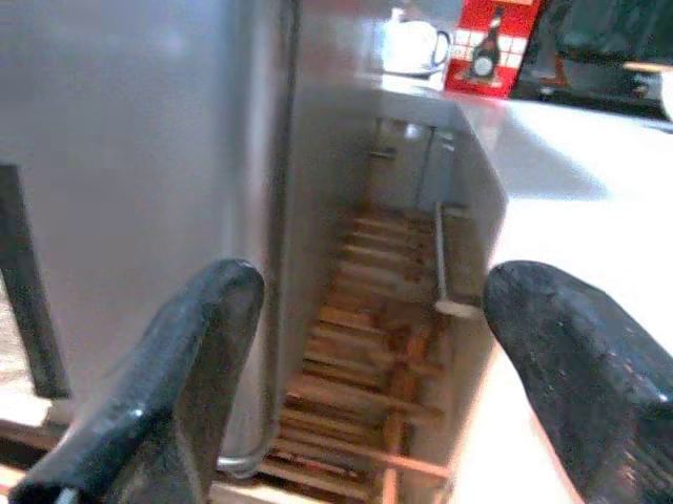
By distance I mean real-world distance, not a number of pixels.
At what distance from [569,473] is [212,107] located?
142 mm

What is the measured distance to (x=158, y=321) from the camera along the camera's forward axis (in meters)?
0.07

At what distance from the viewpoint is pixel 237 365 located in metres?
0.09

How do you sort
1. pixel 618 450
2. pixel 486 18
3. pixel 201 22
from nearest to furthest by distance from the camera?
pixel 618 450, pixel 201 22, pixel 486 18

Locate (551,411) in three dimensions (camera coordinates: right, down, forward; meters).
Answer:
(0.038, 0.030, 0.076)

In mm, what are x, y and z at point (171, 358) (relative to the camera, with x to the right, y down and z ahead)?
(-24, 16, 61)

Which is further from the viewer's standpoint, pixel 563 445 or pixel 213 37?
pixel 213 37

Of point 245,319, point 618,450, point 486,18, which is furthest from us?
point 486,18

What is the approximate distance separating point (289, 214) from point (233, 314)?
12.9 cm

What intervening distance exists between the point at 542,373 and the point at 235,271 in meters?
0.06

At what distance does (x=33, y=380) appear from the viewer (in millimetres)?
206

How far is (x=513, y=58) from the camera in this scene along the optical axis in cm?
60.9

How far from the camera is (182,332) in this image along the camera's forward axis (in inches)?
2.56

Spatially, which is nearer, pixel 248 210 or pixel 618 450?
pixel 618 450

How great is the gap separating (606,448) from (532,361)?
0.069 feet

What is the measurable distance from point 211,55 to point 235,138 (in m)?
0.03

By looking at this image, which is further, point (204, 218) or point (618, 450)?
point (204, 218)

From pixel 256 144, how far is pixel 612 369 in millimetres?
133

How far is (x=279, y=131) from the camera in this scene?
168mm

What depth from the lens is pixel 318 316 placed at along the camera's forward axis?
38.2cm

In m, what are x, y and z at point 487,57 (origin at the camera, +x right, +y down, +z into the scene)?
(0.217, -0.277, 0.616)

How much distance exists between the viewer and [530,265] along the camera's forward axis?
0.09 m

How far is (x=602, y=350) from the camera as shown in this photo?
6.2 cm
